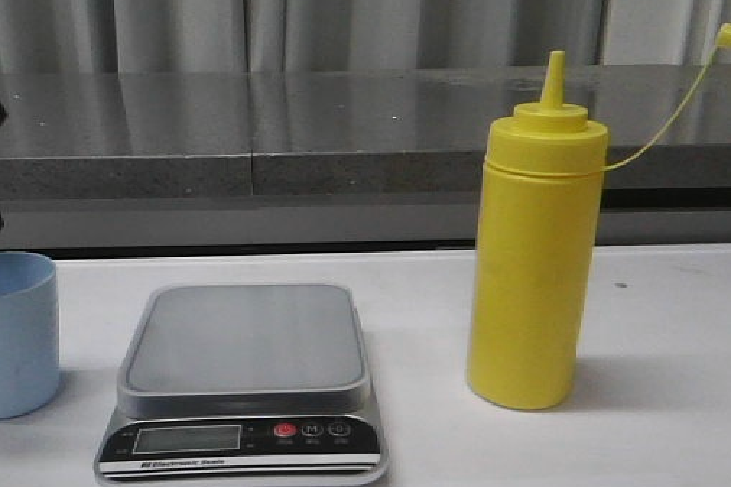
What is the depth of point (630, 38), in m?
1.193
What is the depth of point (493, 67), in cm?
122.8
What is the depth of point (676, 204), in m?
0.702
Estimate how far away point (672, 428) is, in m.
0.407
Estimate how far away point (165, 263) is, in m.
0.651
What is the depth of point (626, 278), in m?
0.610
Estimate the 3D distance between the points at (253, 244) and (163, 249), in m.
0.085
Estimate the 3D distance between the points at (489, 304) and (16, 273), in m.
0.294
